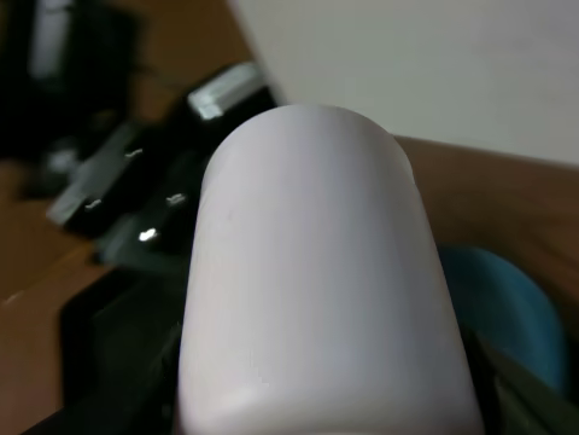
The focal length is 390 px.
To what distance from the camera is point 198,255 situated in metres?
0.102

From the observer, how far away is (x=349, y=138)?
10.6cm

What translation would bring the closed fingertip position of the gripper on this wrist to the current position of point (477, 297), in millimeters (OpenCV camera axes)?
(149, 32, 217)

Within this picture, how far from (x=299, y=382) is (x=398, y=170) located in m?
0.064

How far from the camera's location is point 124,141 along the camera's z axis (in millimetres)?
182

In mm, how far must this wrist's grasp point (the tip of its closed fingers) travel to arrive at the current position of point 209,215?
45

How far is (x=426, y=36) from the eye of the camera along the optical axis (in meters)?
0.477

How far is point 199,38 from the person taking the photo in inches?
34.51

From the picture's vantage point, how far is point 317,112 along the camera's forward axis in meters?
0.110

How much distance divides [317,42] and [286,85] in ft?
0.730

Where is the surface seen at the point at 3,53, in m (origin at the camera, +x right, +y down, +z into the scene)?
(-0.150, -0.086, 0.213)

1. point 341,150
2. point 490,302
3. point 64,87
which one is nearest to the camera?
point 341,150

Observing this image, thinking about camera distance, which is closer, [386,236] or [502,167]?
[386,236]

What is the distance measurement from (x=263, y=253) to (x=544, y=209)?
397 mm

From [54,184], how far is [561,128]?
0.460 meters

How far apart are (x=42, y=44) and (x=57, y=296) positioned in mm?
660

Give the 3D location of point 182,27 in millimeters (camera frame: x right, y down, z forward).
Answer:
(-230, -411, 856)

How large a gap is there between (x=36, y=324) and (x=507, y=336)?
2.401 ft

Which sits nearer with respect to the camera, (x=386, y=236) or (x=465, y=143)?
(x=386, y=236)

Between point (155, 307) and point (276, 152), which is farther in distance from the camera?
point (155, 307)

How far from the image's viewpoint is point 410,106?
582 mm

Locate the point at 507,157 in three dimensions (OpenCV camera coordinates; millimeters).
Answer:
(274, -75, 475)

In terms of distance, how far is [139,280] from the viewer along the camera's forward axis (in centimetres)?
64.4

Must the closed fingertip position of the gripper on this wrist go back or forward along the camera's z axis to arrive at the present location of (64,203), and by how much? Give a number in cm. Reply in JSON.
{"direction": "forward", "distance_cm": 8.4}

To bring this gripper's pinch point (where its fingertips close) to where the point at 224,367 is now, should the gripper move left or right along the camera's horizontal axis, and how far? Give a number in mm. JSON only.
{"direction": "left", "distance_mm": 18}

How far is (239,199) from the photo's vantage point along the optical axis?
0.099 meters

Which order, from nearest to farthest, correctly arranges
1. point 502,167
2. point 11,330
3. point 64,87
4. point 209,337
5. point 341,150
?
point 209,337 < point 341,150 < point 64,87 < point 502,167 < point 11,330
